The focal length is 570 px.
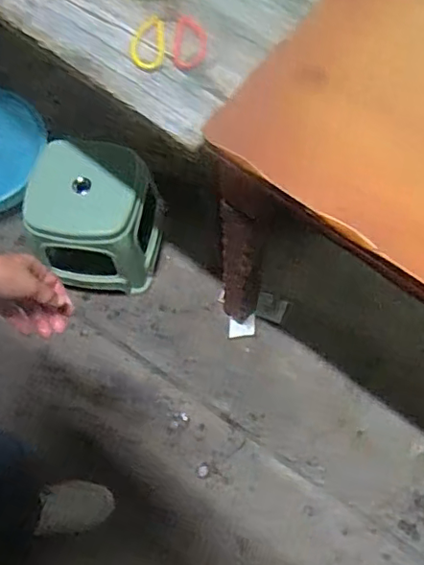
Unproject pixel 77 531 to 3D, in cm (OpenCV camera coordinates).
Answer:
(-31.9, 59.1, 137.6)

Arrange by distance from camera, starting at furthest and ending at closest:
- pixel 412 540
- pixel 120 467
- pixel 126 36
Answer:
1. pixel 120 467
2. pixel 412 540
3. pixel 126 36

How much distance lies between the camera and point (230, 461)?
56.16 inches

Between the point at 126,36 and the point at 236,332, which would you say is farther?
the point at 236,332

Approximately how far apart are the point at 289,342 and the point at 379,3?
0.842 meters

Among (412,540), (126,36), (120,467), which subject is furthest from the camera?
(120,467)

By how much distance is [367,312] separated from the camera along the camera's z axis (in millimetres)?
1381

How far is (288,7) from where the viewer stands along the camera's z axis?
2.982 ft

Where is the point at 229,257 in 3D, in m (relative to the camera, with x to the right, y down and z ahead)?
(0.046, -0.064, 1.467)

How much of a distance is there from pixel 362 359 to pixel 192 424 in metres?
0.464

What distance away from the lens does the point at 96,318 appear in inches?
60.95

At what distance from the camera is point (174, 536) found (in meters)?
1.368

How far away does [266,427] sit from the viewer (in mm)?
1427

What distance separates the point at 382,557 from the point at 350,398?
0.360 metres

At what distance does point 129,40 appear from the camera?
0.885m

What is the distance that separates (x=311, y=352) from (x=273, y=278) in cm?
21.4

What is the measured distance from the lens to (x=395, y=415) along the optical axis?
1394 millimetres

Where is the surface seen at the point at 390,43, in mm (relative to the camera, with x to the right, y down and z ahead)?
(254, -340, 801)

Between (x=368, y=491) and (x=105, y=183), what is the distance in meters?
0.953

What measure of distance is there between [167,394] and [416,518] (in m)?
0.660

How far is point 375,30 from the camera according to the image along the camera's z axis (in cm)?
83.5

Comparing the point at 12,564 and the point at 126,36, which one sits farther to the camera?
the point at 12,564

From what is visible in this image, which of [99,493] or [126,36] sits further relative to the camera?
[99,493]
